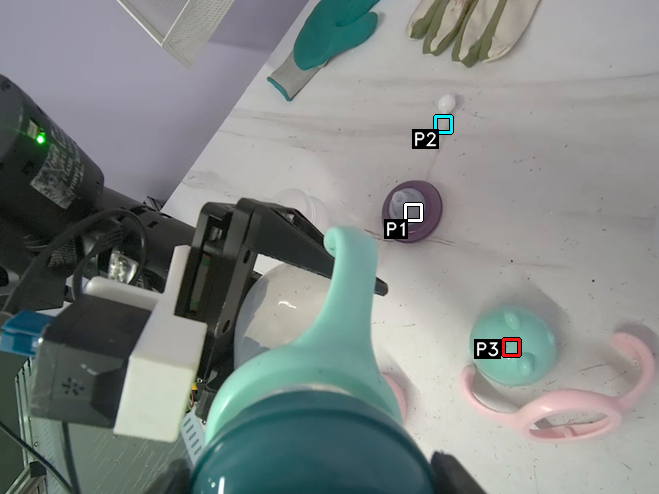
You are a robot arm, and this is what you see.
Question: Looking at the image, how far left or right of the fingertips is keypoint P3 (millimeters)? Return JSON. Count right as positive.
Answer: {"right_mm": 165}

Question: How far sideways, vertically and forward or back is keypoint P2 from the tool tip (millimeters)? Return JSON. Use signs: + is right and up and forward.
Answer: {"right_mm": 156, "up_mm": 75, "forward_mm": 368}

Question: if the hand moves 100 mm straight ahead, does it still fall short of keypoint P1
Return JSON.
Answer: {"answer": true}

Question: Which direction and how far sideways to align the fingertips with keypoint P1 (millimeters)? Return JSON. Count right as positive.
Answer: {"right_mm": 111}

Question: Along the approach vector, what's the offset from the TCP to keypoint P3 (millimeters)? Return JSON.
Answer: {"answer_mm": 161}

